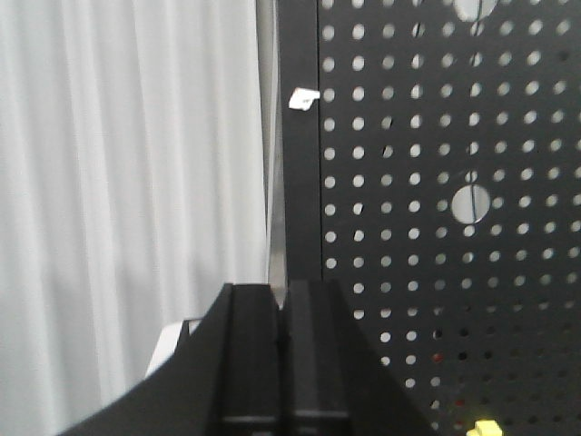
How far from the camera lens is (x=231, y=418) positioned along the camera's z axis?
7.2 cm

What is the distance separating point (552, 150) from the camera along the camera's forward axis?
10.00 inches

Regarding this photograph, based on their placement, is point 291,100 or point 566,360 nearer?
point 291,100

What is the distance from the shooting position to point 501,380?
274 millimetres

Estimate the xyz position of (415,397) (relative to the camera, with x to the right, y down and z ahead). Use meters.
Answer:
(0.084, 0.121, 0.273)

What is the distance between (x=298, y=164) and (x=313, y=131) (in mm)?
20

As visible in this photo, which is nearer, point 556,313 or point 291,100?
point 291,100

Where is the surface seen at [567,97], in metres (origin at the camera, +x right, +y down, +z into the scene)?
(0.162, -0.056, 0.250)

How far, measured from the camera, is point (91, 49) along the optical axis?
0.854 metres

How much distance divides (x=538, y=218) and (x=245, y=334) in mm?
230

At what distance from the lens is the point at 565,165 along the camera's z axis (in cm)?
25.6

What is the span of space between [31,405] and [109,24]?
778 millimetres

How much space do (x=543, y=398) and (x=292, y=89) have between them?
24.3 centimetres

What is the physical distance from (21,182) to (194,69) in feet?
1.305

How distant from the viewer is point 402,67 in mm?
243

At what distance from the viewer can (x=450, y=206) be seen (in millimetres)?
256

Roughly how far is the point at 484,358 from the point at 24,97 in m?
0.889

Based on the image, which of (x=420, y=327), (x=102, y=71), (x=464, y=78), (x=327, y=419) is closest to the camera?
(x=327, y=419)

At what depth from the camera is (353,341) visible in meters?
0.089

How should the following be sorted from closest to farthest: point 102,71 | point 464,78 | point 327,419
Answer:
point 327,419, point 464,78, point 102,71

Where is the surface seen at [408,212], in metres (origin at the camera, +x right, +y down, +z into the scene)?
(0.075, 0.008, 0.255)

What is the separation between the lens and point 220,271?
91.8 centimetres

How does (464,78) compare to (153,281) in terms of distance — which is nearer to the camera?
(464,78)
